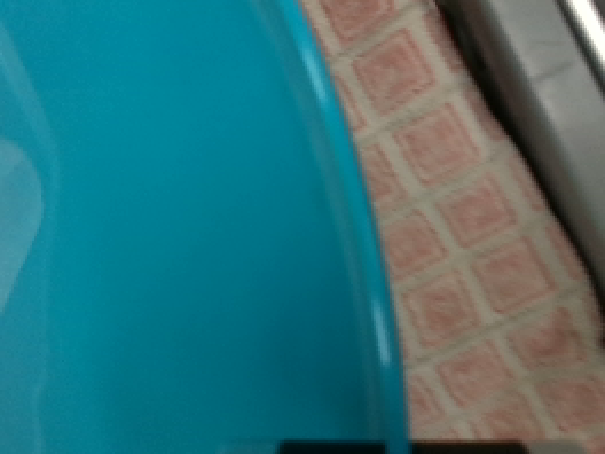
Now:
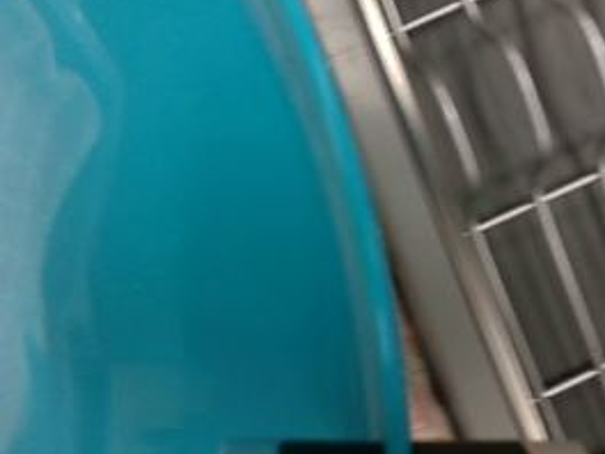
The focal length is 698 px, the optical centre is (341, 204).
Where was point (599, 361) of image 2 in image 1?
out of view
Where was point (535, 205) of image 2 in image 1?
out of view
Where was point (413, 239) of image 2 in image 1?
out of view
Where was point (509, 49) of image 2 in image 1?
out of view
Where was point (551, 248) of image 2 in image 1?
out of view
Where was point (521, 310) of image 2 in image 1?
out of view
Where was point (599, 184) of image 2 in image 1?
out of view
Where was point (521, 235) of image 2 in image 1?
out of view
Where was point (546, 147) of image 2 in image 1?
out of view
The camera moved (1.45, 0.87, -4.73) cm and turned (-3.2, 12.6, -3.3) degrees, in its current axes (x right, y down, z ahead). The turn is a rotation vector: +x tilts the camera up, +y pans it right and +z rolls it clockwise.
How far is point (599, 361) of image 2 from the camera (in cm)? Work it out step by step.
Same point in image 1: out of view, so can't triangulate
Depth: about 32.7 cm
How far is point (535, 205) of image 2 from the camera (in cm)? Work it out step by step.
Same point in image 1: out of view, so can't triangulate
Depth: about 31.8 cm
